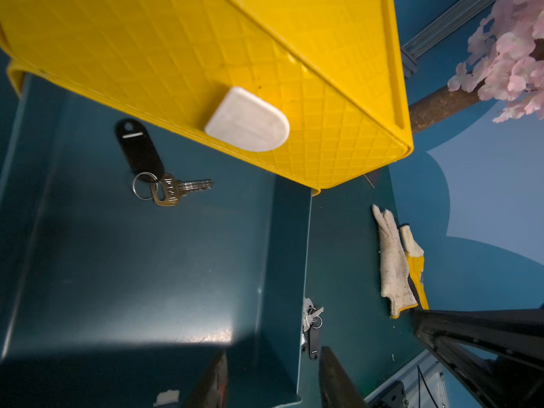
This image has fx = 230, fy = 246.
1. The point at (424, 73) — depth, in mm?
605
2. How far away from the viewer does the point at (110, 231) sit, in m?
0.159
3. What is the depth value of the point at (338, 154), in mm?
141
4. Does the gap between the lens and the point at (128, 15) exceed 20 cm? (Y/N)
N
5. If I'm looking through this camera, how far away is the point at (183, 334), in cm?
17.7
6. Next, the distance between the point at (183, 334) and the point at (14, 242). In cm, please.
11.8
